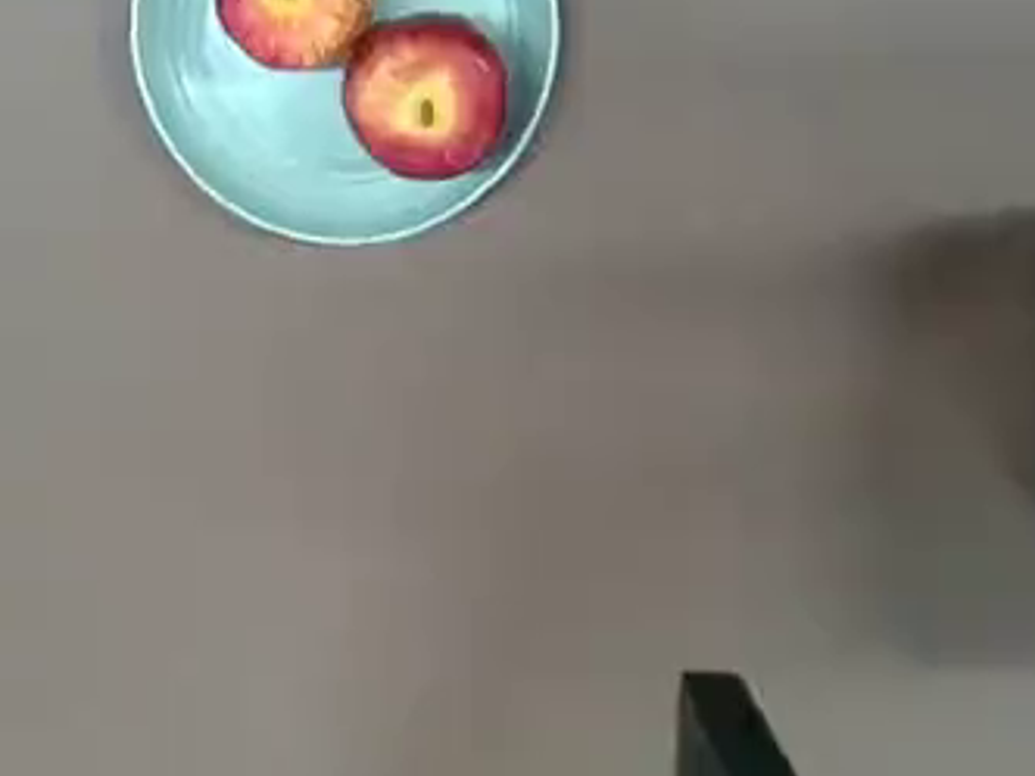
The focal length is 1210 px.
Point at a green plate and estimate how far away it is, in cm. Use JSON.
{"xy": [260, 138], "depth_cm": 58.9}
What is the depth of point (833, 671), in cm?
66.5
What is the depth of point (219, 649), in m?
0.668
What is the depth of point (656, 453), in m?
0.635
